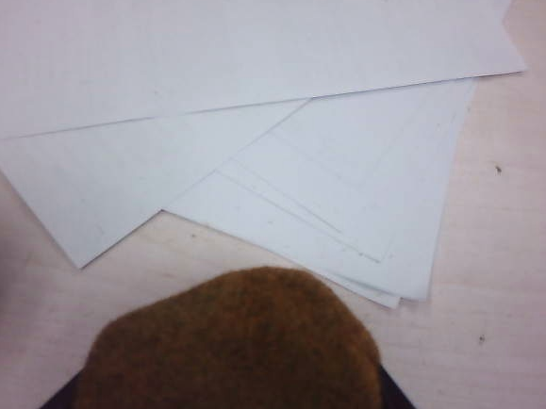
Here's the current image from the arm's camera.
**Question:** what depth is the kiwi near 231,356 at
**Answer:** 0.086 m

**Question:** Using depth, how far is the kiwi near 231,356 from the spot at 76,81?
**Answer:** 0.143 m

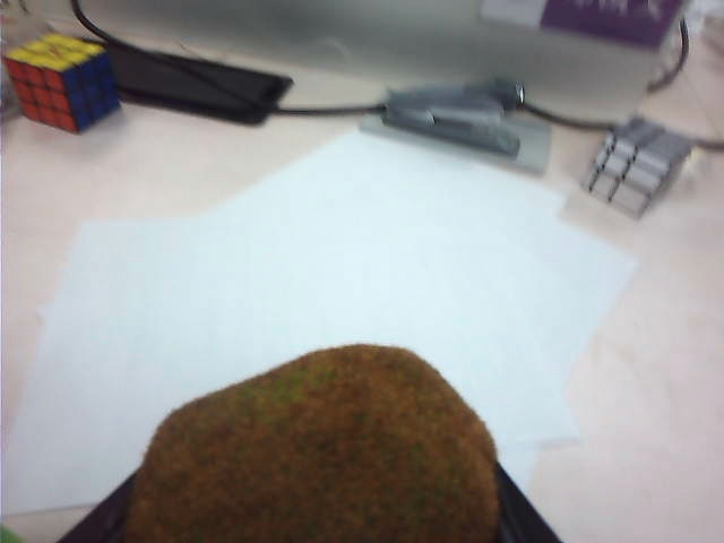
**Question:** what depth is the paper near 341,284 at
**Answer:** 0.350 m

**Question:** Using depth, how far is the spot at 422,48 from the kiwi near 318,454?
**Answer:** 0.540 m

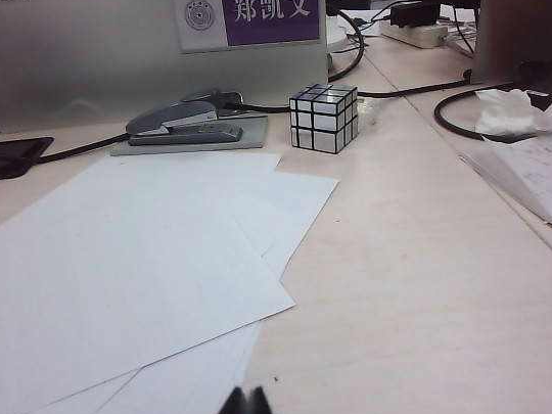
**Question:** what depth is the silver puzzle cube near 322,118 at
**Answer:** 0.488 m

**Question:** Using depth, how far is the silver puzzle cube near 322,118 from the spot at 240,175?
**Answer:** 0.105 m

